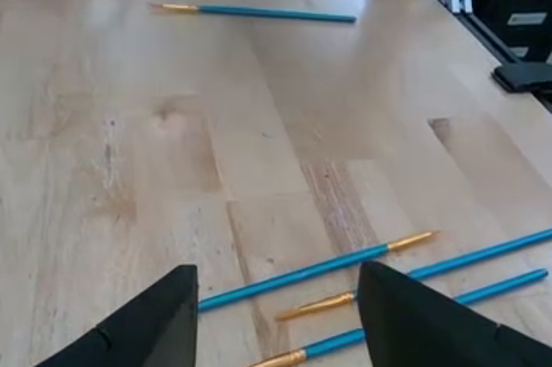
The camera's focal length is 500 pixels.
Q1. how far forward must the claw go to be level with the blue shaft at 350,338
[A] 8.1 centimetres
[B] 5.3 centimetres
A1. [A] 8.1 centimetres

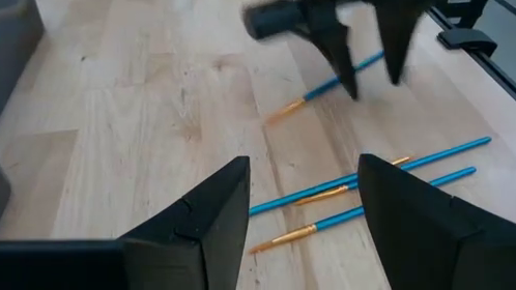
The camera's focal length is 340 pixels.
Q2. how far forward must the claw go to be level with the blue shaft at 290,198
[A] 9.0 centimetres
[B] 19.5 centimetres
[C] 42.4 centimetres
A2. [A] 9.0 centimetres

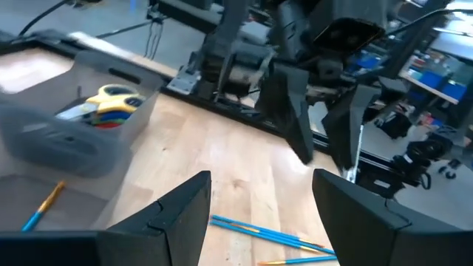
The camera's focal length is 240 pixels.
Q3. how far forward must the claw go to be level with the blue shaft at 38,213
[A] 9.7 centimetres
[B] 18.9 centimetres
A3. [A] 9.7 centimetres

